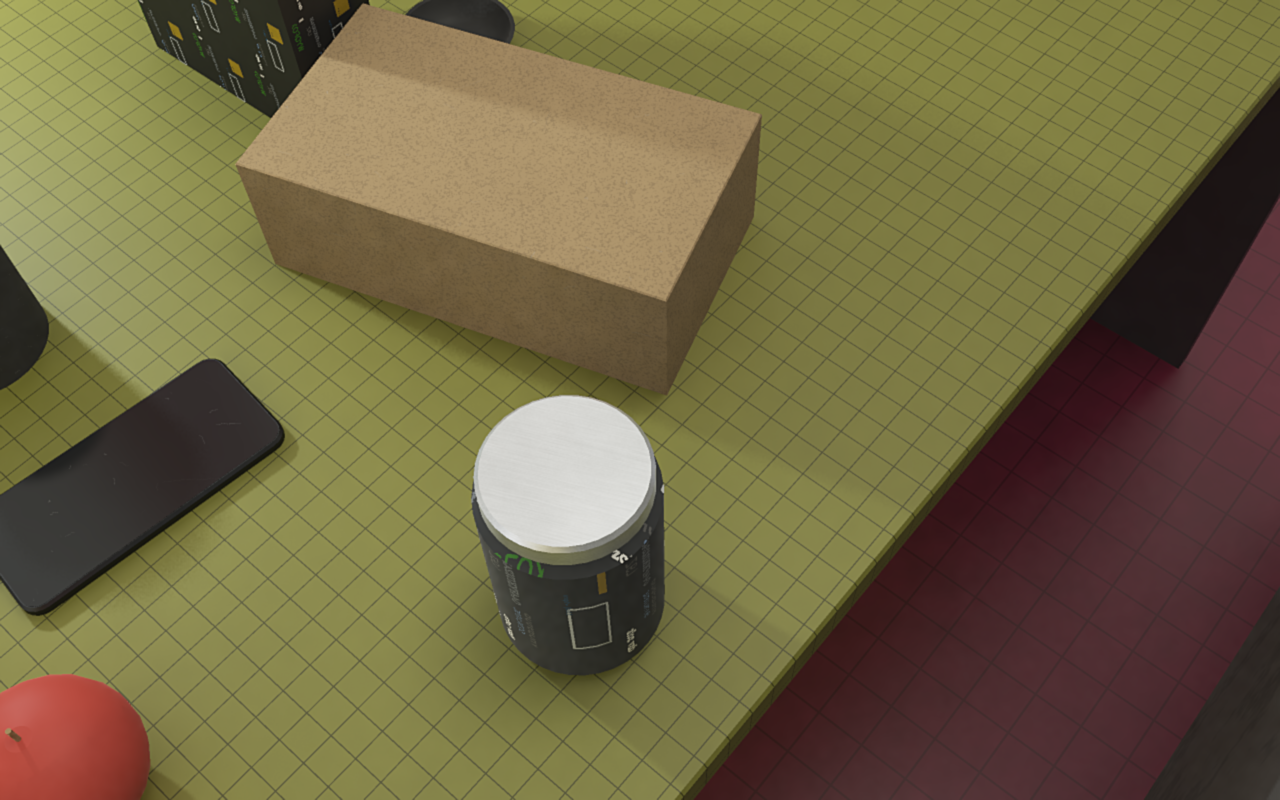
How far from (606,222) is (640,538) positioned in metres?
0.204

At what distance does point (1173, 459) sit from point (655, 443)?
0.950m

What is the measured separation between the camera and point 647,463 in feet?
1.792

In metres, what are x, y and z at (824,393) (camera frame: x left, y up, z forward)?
(-0.103, 0.004, 0.724)

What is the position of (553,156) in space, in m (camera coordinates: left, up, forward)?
(0.047, 0.133, 0.708)

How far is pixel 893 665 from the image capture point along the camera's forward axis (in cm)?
132.4

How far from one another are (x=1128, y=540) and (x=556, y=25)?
87.4cm

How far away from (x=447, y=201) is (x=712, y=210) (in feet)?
0.465

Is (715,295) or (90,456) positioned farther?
(715,295)

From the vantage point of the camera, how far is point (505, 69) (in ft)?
2.448

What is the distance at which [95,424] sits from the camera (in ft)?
2.369

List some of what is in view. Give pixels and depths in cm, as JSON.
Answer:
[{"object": "phone", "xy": [129, 483], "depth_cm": 69.1}, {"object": "box", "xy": [508, 192], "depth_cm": 69.4}]

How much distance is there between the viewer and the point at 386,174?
0.703m

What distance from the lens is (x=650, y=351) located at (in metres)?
0.695

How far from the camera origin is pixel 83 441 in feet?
2.317

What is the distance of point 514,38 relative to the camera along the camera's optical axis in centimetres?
88.9

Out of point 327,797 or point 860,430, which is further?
point 860,430

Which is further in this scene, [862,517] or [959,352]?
[959,352]
